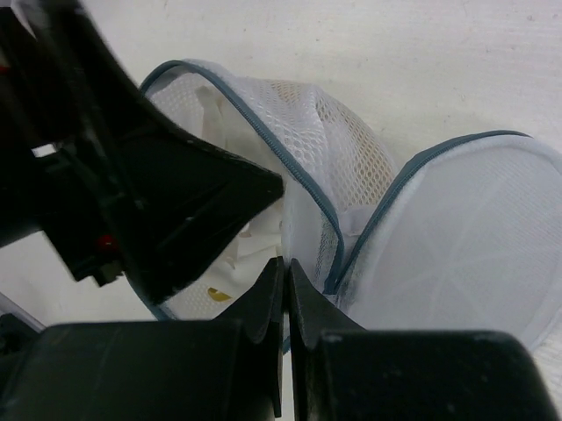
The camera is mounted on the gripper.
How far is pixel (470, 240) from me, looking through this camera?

21.4 cm

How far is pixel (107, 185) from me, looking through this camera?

10.4 cm

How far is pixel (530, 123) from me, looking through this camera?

22.4 cm

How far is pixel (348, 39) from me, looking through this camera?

27.7 cm

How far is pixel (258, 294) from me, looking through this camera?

10.0 cm

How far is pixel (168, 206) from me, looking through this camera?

12.5 cm

